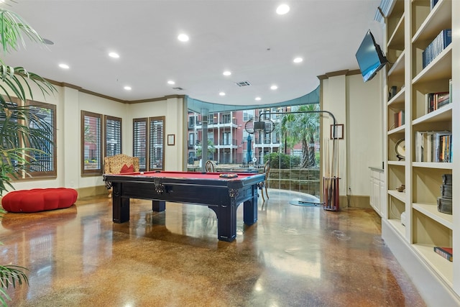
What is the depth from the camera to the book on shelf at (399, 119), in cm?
312.3
